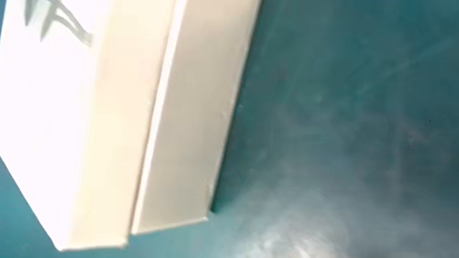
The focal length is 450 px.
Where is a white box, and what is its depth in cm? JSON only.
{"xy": [132, 1], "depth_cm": 11.4}
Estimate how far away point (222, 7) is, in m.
0.131
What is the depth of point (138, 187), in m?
0.132
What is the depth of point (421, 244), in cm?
11.2
